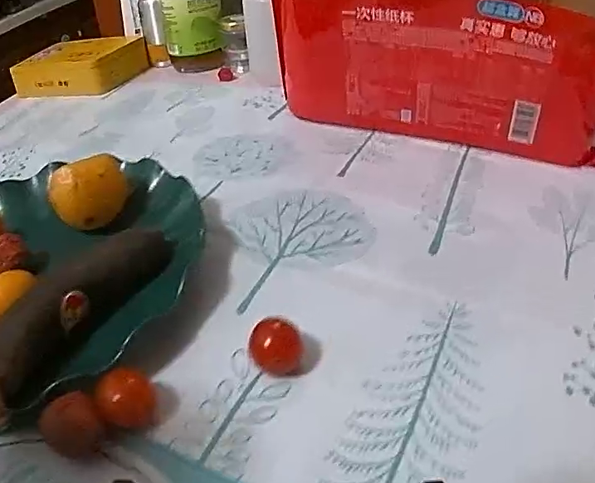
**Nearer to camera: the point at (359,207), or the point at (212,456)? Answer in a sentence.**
Between the point at (359,207) and the point at (212,456), the lens is nearest to the point at (212,456).

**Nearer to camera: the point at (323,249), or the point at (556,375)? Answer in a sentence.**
Between the point at (323,249) and the point at (556,375), the lens is nearest to the point at (556,375).

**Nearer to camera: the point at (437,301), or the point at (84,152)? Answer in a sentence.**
Between the point at (437,301) and the point at (84,152), the lens is nearest to the point at (437,301).

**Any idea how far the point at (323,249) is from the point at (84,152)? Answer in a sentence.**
The estimated distance from the point at (84,152) to the point at (323,249) is 28 cm.

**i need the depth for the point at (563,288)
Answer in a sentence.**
Relative to the camera, the point at (563,288) sits at a depth of 29 cm.

